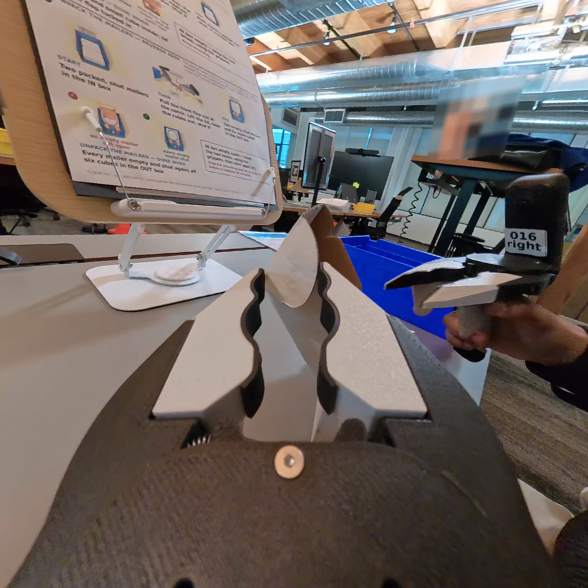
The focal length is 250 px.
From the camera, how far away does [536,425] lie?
131.7 centimetres

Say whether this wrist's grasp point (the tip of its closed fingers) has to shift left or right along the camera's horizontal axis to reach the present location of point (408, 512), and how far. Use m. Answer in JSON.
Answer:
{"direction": "right", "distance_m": 0.020}

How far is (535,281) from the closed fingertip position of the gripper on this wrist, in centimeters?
22.1

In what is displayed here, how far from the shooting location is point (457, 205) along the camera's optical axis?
158.2cm

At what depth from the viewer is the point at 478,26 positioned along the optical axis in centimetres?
348.6

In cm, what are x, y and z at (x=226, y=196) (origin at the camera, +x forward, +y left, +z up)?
(35.9, 9.9, 14.2)

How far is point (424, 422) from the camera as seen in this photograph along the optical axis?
2.42 inches

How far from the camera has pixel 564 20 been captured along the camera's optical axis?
286.8cm

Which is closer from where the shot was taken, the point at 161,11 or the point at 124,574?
the point at 124,574

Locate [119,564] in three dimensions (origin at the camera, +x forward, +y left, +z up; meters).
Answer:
(0.038, 0.027, -0.042)

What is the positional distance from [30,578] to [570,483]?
174.2cm

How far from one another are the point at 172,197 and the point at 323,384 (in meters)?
0.312

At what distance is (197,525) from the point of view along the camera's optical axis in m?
0.042

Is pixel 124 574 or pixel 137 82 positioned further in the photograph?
pixel 137 82

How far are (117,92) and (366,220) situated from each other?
419.2 cm

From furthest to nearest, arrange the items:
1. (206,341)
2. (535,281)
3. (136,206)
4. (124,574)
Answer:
(136,206) > (535,281) > (206,341) > (124,574)

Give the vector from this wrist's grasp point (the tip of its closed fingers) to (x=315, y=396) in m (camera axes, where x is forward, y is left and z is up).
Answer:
(0.104, -0.022, -0.121)

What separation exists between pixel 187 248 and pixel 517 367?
2.359 metres

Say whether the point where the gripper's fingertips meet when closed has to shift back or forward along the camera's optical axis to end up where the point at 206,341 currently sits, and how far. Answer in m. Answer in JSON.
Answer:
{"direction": "back", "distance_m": 0.069}

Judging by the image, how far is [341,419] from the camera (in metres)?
0.073

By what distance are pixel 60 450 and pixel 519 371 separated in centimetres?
245.6

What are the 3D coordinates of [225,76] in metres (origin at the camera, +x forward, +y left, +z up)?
(0.371, 0.103, 0.328)

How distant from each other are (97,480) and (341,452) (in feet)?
0.165

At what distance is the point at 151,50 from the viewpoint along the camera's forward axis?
292mm

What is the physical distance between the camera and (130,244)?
351 mm

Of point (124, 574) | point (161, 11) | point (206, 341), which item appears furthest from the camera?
point (161, 11)
